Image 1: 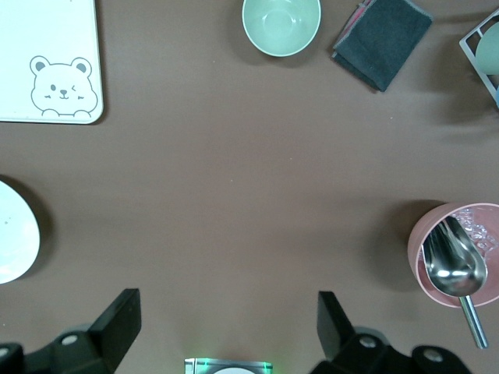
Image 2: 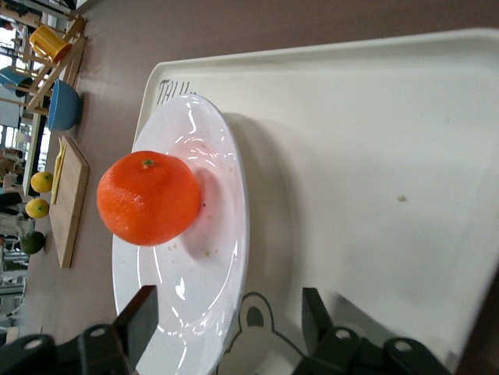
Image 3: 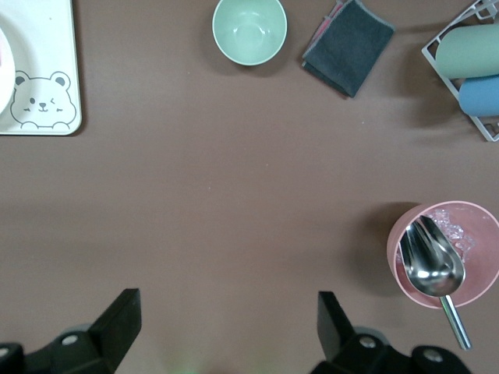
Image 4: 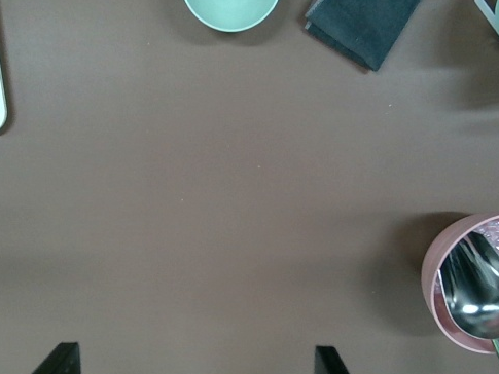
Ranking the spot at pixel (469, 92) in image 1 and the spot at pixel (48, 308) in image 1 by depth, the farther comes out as the spot at pixel (48, 308) in image 1.
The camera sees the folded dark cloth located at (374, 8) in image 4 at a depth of 0.52 m.
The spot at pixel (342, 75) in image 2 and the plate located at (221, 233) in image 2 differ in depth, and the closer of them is the spot at pixel (342, 75) in image 2.
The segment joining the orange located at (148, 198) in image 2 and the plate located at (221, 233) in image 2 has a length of 0.06 m.
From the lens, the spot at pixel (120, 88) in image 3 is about 0.54 m away.
